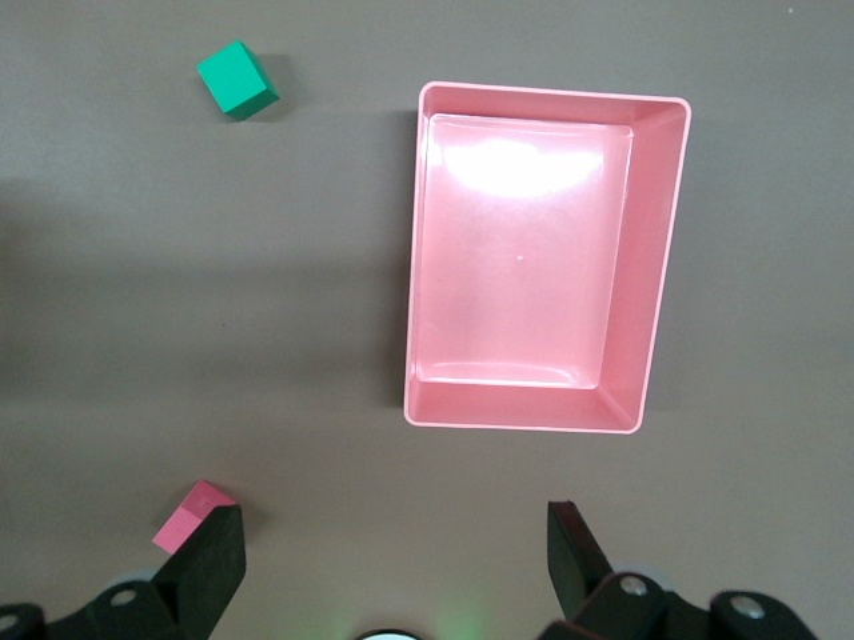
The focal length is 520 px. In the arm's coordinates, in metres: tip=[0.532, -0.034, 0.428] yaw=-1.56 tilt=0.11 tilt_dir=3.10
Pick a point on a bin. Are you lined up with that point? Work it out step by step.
Bin: pixel (661, 267)
Going straight down, the gripper lands at: (417, 297)
Offset right in the picture ≈ 0.236 m
Offset up in the picture ≈ 0.032 m
Picture right, in the arm's axes = (cos(yaw), sin(yaw)) = (cos(-1.56), sin(-1.56)) = (0.011, -1.000)
Picture up, in the arm's axes = (-sin(yaw), cos(yaw)) = (1.000, 0.011)
Move = offset right · picture right + offset up · picture up = 0.236 · (0.011, -1.000) + 0.032 · (1.000, 0.011) = (0.035, -0.236) m
Goal = tip + move = (0.532, -0.034) + (0.035, -0.236) = (0.567, -0.270) m
Distance to move = √(0.035² + (-0.236)²) = 0.239 m
Lined up (within 0.02 m)? 0.239 ≥ 0.02, so no
